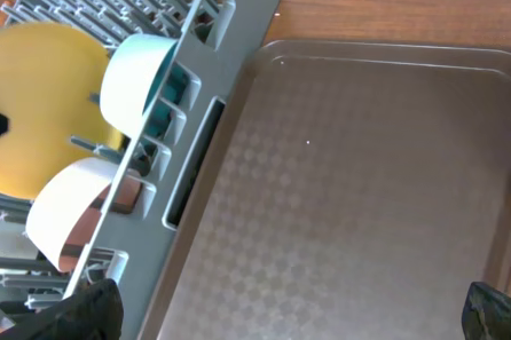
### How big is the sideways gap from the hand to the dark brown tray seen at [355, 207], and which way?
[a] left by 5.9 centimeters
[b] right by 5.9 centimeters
b

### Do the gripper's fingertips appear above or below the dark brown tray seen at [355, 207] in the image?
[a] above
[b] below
b

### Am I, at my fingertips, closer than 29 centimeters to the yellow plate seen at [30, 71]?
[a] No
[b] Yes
a

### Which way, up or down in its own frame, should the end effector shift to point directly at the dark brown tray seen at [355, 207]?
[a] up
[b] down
b

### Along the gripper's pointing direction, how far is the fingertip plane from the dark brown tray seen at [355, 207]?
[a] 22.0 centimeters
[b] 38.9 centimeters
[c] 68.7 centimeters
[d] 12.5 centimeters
a

